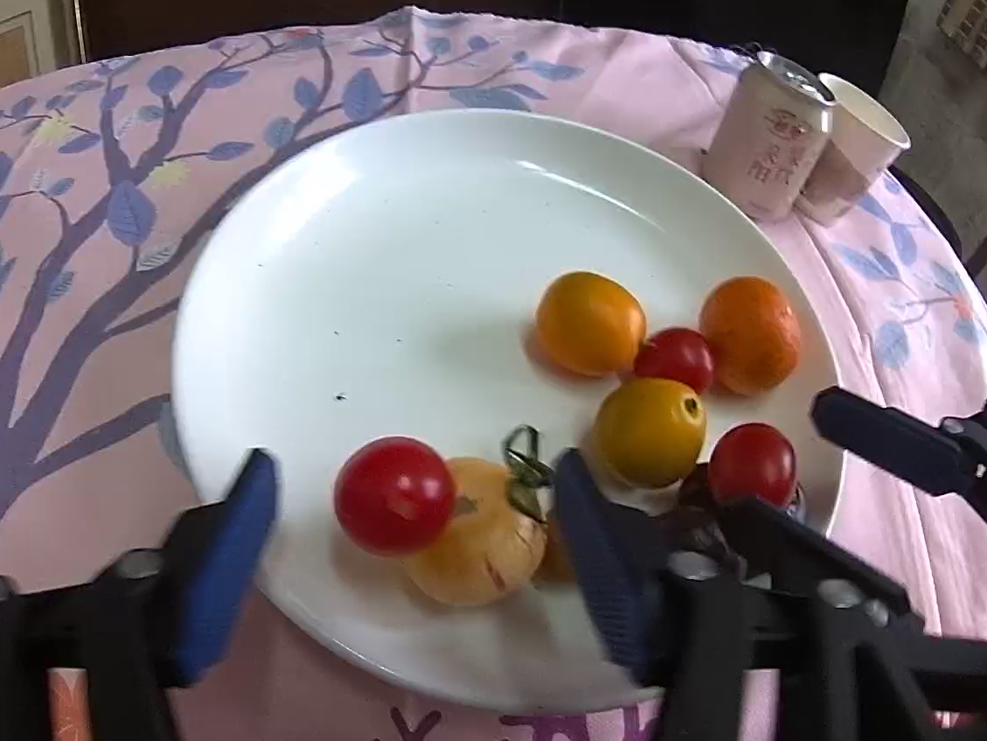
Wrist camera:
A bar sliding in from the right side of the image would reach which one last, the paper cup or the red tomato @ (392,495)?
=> the red tomato
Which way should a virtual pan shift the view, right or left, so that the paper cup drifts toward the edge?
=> left
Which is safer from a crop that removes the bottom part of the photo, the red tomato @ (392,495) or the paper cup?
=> the paper cup
